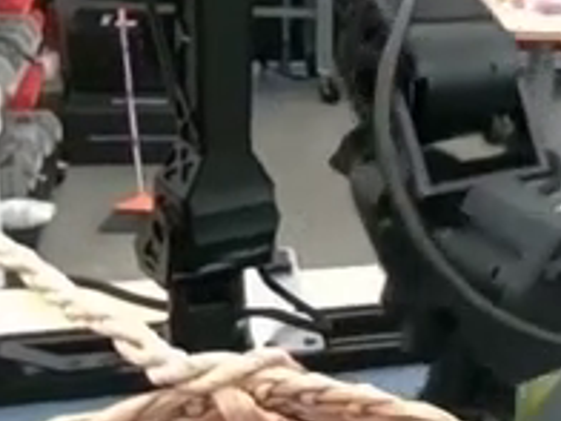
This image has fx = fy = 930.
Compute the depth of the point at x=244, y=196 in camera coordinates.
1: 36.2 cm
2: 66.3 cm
2: 66.3 cm
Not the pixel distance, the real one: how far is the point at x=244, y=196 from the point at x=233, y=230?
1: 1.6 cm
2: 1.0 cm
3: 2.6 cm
3: 2.6 cm
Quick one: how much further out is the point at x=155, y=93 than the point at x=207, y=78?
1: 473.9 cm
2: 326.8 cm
2: 326.8 cm
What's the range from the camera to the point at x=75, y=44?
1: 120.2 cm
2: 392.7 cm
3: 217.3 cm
2: 392.7 cm
